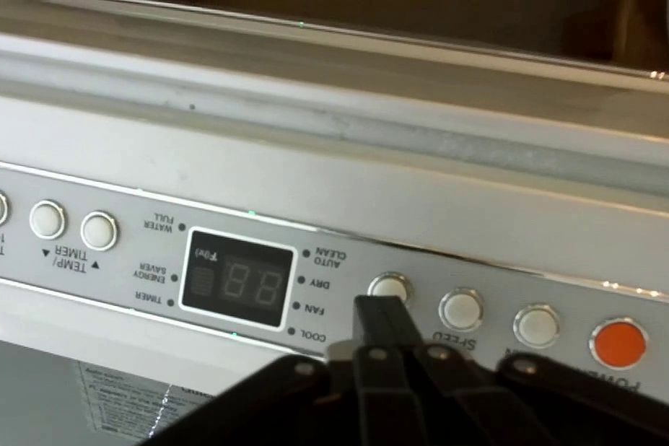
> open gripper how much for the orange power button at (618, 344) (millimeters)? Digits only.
17
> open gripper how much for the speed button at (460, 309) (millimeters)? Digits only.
16
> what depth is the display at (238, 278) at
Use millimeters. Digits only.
202
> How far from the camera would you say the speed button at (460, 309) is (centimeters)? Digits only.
18.8
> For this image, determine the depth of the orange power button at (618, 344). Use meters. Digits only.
0.181
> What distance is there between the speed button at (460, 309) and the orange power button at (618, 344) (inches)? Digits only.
2.1
